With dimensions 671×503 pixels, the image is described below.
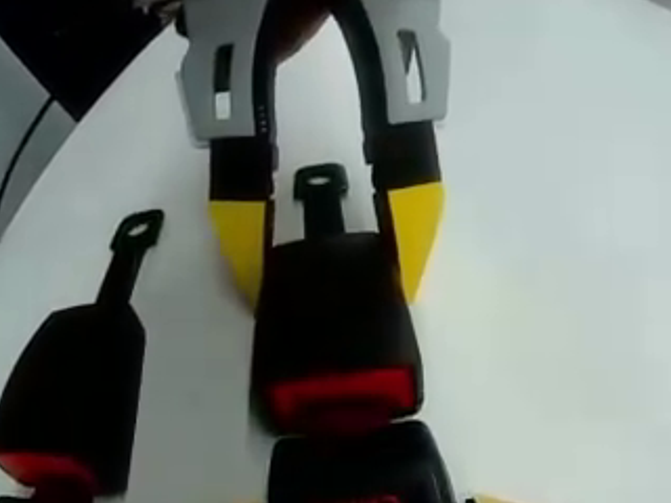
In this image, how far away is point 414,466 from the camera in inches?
3.97

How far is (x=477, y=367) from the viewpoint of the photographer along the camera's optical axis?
144 mm

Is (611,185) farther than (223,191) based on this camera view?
Yes

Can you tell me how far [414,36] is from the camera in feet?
0.47

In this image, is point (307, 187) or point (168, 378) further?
point (307, 187)

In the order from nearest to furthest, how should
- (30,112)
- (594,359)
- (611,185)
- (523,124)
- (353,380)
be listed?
(353,380) → (594,359) → (611,185) → (523,124) → (30,112)

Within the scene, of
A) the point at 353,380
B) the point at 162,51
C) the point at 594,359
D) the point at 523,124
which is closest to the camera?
the point at 353,380

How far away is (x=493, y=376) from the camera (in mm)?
141

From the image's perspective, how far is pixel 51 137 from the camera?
1.312ft

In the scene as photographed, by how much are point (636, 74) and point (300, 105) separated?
0.37m

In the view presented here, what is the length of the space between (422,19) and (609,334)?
13.7cm

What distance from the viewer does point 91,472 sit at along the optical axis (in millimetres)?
109

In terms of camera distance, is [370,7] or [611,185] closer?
[370,7]

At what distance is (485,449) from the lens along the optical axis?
12.2 centimetres

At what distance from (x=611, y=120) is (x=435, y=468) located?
308 millimetres

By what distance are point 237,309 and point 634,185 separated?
23.3 cm

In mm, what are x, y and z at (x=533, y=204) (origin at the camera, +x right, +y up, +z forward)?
(101, 27, 210)

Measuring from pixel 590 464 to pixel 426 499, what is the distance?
6.4 cm

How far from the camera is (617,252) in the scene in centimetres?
18.0

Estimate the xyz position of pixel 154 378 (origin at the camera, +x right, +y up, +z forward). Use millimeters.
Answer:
(-70, -47, 154)

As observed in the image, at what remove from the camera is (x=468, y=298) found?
0.17 metres

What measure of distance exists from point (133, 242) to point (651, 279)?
0.25 m

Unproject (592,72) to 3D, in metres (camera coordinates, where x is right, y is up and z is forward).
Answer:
(0.252, 0.190, 0.365)
